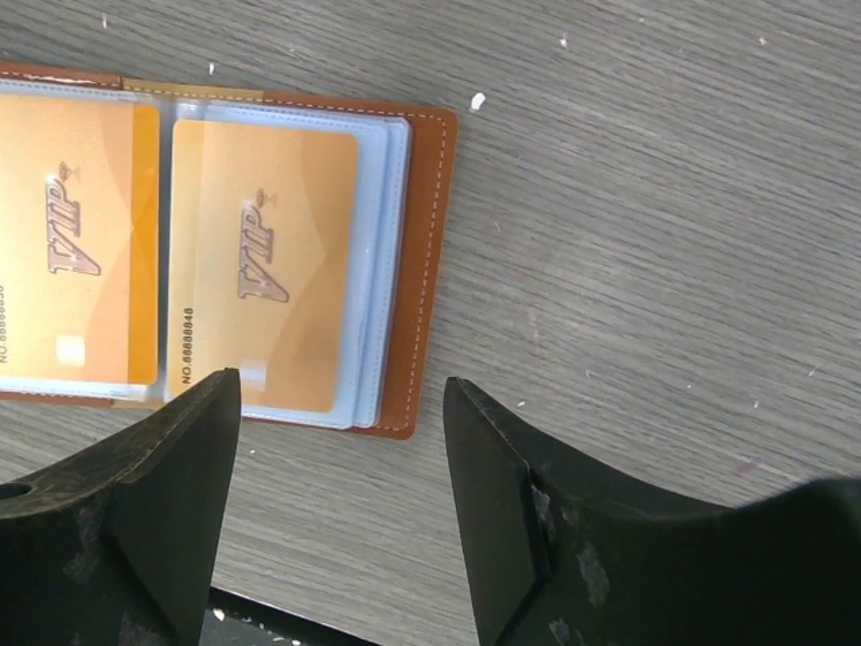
Laterally, the card holder at (318, 382) lies away from the gripper tips by 0.6 centimeters left.
The remaining forward travel before the fingers are even with the card holder at (318, 382) is 2.0 centimeters.
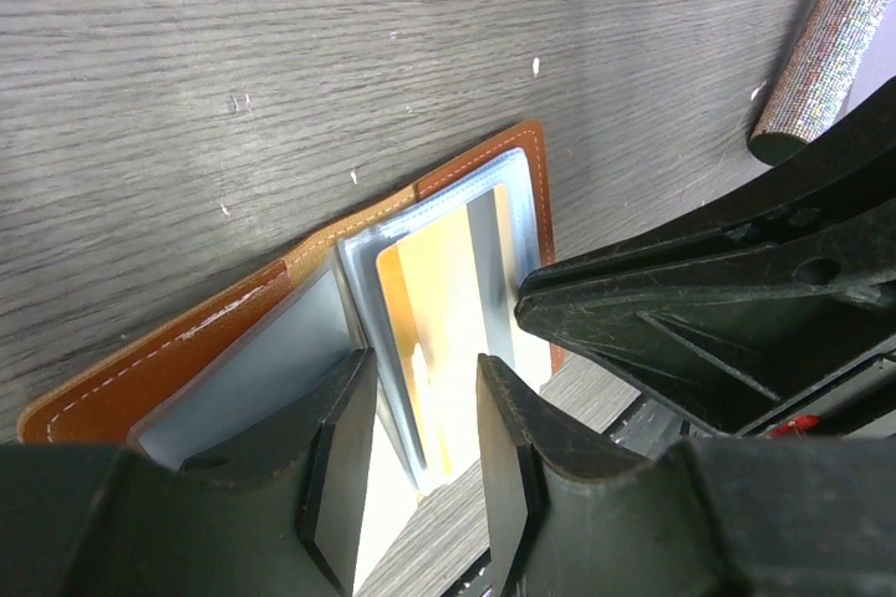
Laterally, the glittery silver tube lies away from the gripper tips by 23.3 centimeters right.
The remaining forward travel before the fingers are even with the glittery silver tube is 22.2 centimeters.
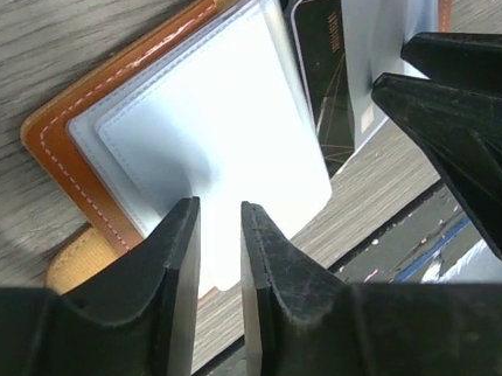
Laterally, the black card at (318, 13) lies away from the gripper tips by 3.0 centimeters right.
The remaining forward travel before the fingers are even with the black card is 4.1 centimeters.
